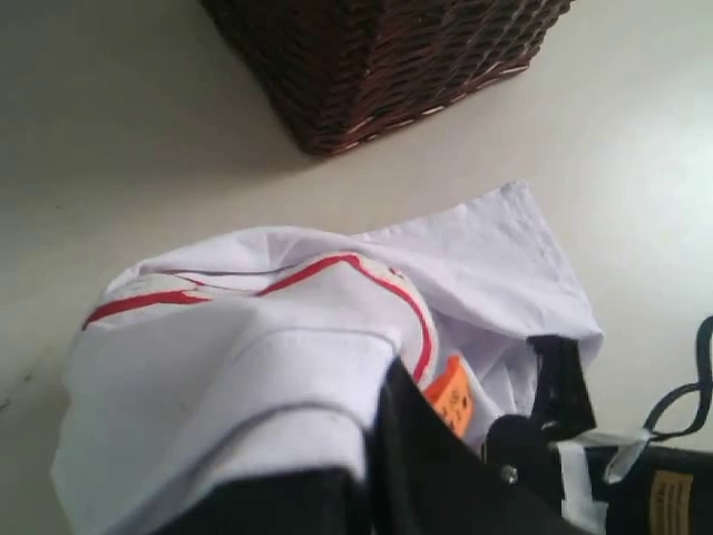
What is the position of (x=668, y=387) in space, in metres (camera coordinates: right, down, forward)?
(0.262, 0.120, 0.462)

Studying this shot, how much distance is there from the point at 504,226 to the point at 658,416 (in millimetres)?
196

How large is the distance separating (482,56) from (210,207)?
26.9 centimetres

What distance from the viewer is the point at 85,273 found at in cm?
41.2

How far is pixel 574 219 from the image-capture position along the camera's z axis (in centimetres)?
51.4

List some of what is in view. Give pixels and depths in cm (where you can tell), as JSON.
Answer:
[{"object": "basket", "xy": [379, 67], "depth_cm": 39.4}, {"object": "shirt", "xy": [246, 357]}]

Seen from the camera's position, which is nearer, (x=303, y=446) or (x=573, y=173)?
(x=303, y=446)

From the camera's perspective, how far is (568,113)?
0.566 meters

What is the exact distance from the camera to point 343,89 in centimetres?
40.8

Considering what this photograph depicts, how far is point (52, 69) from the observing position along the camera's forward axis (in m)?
0.475

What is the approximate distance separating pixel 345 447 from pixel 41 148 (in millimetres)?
455

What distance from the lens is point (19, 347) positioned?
38.5 centimetres

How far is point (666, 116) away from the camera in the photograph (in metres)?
0.588

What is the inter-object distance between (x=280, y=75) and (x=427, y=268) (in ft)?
0.666

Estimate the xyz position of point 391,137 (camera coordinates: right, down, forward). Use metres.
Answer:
(0.035, -0.099, 0.514)

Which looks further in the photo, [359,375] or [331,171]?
[331,171]

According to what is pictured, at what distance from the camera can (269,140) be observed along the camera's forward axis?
48.6 centimetres
